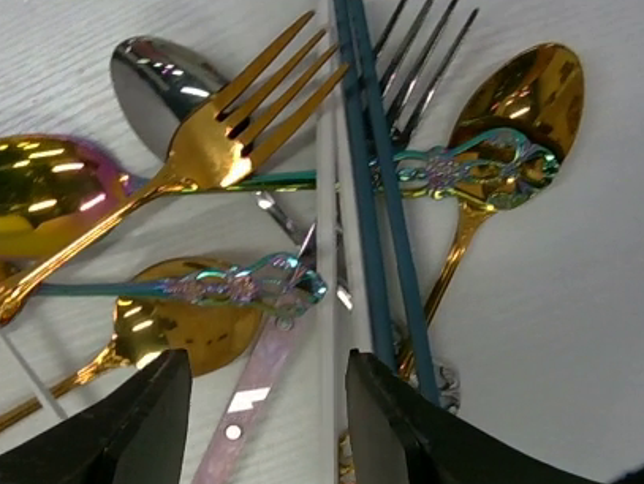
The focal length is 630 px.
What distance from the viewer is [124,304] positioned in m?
0.20

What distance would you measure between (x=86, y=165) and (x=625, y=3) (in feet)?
0.57

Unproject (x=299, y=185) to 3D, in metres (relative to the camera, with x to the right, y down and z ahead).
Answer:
(-0.008, -0.018, 0.208)

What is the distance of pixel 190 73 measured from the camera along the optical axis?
18.8 centimetres

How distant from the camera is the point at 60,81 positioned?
0.684ft

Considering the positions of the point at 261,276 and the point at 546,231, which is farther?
the point at 546,231

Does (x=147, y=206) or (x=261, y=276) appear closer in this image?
(x=261, y=276)

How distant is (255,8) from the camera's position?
0.666 ft

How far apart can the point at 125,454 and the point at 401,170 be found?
13.8 centimetres

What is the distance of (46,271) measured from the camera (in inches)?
8.10

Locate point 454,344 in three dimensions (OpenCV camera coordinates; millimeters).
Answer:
(46, 36, 220)

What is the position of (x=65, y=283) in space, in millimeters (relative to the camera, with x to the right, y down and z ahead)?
(-94, 15, 220)

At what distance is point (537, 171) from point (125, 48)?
0.13 m

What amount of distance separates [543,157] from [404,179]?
0.04 m

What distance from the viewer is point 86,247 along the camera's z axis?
0.670 ft

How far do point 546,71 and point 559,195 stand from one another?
41 millimetres

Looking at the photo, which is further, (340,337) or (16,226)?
(340,337)

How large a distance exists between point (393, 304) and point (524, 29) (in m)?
0.10

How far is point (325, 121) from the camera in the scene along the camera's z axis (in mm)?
206

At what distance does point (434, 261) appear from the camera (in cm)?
21.5

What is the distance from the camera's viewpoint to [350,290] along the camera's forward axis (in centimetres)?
21.6
